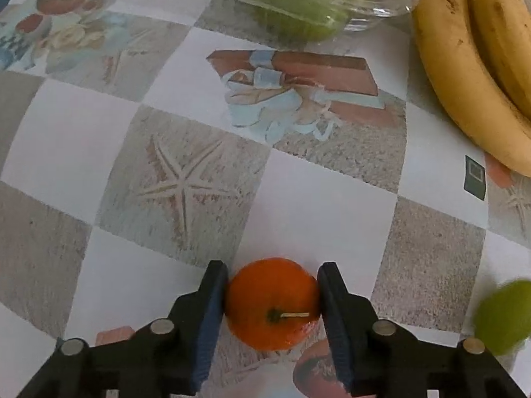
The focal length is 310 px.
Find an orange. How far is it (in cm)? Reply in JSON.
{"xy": [271, 303], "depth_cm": 9.5}
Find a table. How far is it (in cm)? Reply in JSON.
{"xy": [328, 206], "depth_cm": 12.9}
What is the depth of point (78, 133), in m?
0.119
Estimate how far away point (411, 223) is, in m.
0.132
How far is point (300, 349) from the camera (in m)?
0.114
